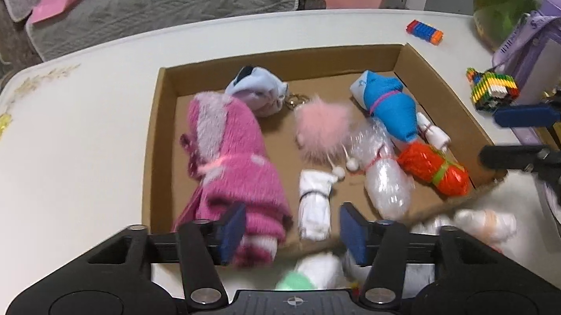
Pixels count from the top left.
Question: If the pale pink plush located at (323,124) should be pushed toward the magenta knitted toy, do the fingers go on its right or left side in the camera image?
A) right B) left
Answer: A)

Question: In a pixel editor, which arrow, left or right, would you hold to drag a marker placed on the pale pink plush over to the magenta knitted toy?
A) right B) left
Answer: B)

